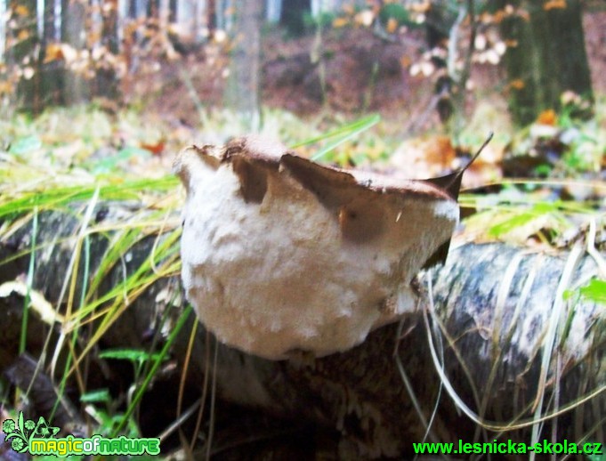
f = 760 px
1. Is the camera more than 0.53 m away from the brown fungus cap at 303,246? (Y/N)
N
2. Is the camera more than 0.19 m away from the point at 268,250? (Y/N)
Y
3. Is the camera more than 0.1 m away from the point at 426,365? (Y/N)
Y
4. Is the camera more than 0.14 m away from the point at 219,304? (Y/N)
Y
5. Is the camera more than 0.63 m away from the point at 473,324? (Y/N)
N
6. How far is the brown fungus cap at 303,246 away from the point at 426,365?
Close to 4.0 in.
